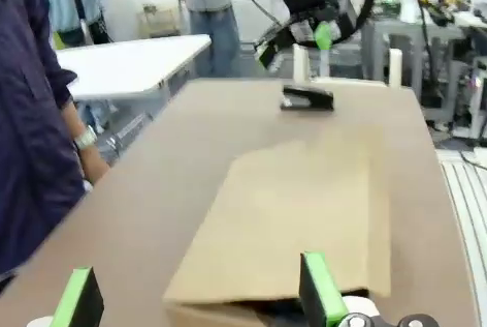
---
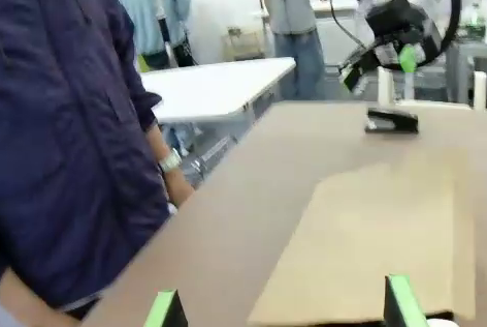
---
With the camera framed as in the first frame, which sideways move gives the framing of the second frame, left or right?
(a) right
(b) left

b

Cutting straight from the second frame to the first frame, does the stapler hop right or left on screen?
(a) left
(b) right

a

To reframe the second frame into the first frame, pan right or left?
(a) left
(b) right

b

